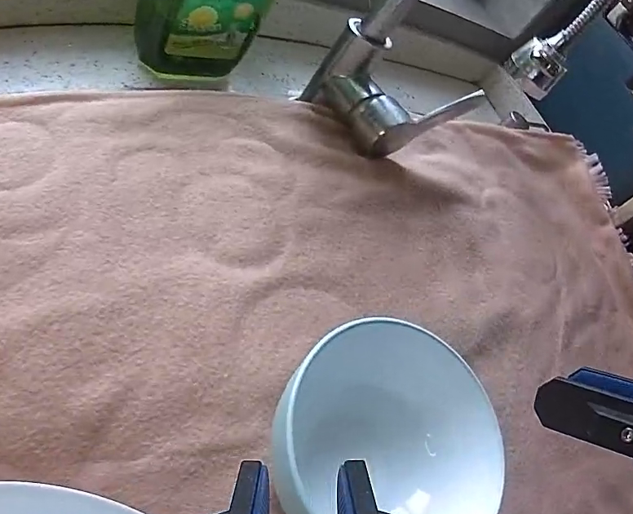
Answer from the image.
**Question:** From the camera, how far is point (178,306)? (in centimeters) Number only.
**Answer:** 23.2

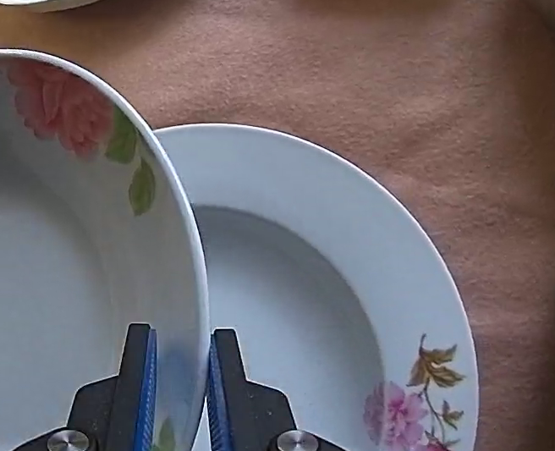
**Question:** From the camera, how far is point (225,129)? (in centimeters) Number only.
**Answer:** 19.3

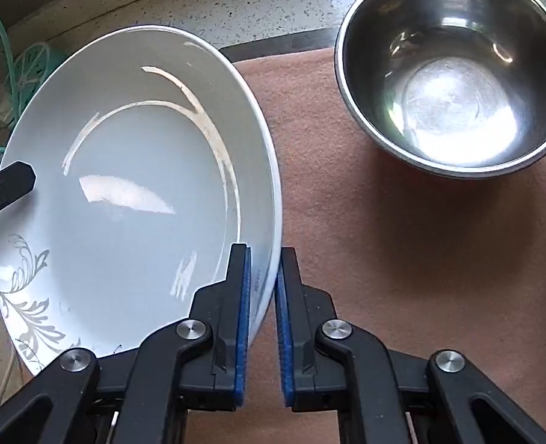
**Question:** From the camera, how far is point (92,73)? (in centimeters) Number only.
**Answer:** 16.5

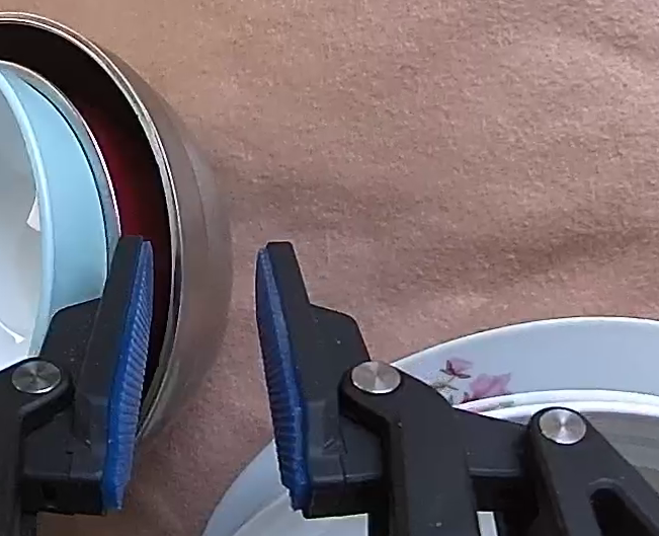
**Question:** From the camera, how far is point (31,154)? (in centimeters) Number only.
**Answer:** 11.5

